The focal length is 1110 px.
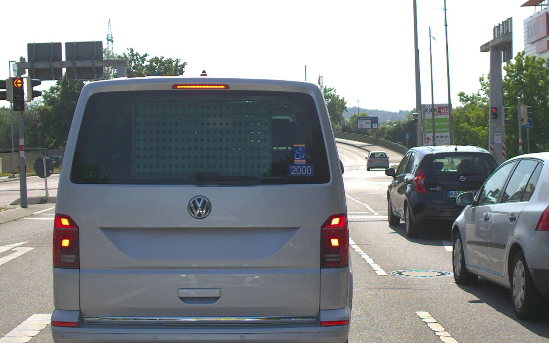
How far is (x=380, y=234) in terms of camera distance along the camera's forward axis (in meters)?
19.0

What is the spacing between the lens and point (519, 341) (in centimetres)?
867

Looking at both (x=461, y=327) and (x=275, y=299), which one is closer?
(x=275, y=299)

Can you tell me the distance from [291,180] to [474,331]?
3351 mm

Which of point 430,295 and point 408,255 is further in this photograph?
point 408,255

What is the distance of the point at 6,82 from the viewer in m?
26.8

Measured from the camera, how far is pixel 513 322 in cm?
967

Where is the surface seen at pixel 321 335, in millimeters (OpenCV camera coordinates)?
(275, 951, 6460)

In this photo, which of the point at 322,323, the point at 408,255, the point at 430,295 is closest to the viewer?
the point at 322,323

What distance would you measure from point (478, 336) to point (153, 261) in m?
3.53

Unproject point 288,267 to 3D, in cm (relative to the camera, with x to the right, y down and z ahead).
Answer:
(8, 55, 645)

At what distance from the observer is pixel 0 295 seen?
11517mm

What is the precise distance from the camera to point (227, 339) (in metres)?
6.38

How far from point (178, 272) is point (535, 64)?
70409mm

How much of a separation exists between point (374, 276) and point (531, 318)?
3.81 metres

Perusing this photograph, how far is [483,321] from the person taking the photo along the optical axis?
379 inches

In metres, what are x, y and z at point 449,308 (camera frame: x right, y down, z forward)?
(1.67, 1.30, 10.54)

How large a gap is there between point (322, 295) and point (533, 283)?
11.5ft

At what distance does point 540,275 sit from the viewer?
9269mm

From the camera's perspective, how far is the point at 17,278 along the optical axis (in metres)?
12.8

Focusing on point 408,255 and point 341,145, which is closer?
point 341,145

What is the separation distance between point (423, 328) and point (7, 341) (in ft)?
11.2

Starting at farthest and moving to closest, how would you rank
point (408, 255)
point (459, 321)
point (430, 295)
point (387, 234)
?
point (387, 234) → point (408, 255) → point (430, 295) → point (459, 321)
